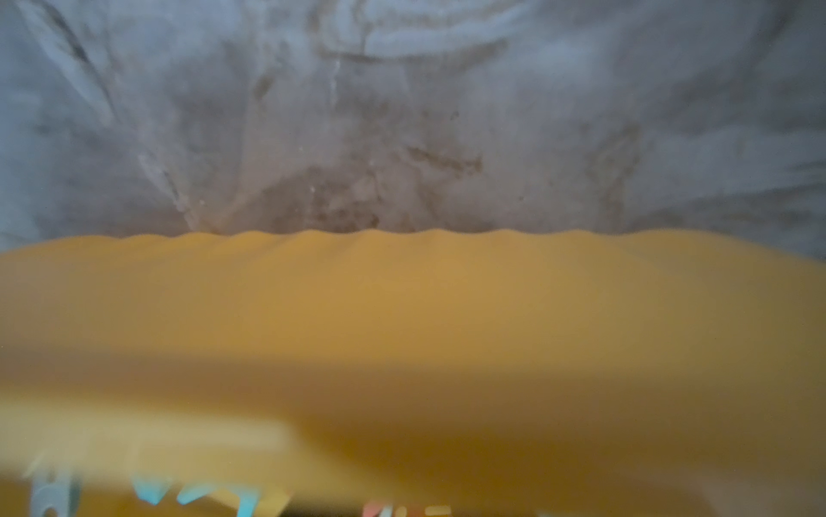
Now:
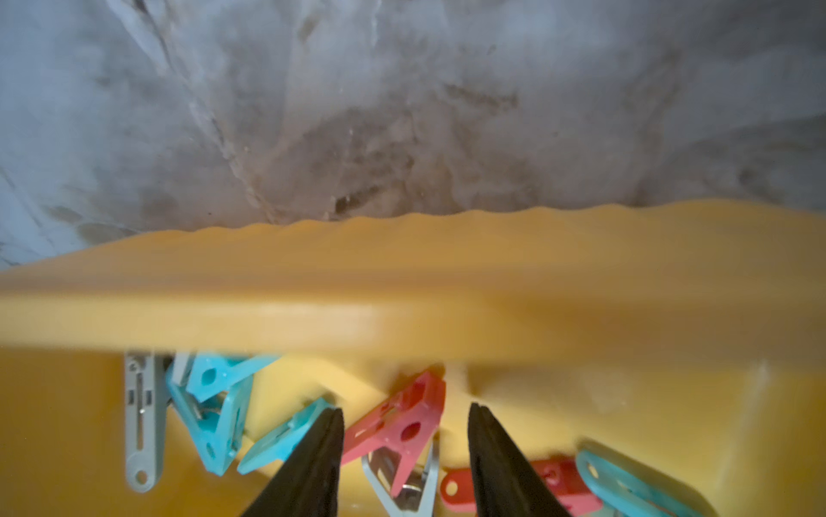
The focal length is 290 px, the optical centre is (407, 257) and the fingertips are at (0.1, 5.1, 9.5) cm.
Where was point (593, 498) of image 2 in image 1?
out of view
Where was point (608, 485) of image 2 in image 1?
out of view
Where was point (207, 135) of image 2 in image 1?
[159, 187]
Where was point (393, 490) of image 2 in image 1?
out of view
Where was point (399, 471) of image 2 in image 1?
out of view
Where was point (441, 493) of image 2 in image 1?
out of view
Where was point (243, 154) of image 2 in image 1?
[199, 207]
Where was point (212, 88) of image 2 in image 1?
[163, 141]
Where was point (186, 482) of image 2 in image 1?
out of view
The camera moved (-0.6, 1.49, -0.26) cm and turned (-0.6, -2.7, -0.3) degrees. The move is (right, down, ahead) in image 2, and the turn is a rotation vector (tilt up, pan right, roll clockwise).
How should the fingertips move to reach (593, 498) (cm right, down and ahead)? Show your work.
Match in image 1: out of view, so can't triangulate
Estimated depth ≈ 10.1 cm
Right of the camera ≈ 6.5 cm
Down from the camera ≈ 7.8 cm
Offset = (right, down, depth) − fingertips = (6.5, 7.8, 10.1) − (0.1, 5.1, 9.5) = (6.4, 2.7, 0.6) cm
Is that point where the fingertips would close? no
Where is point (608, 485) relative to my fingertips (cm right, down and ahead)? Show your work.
Match in image 1: out of view, so can't triangulate
Estimated depth ≈ 9.8 cm
Right of the camera ≈ 6.8 cm
Down from the camera ≈ 7.2 cm
Offset = (right, down, depth) − fingertips = (6.8, 7.2, 9.8) − (0.1, 5.1, 9.5) = (6.7, 2.1, 0.3) cm
Is that point where the fingertips would close? no
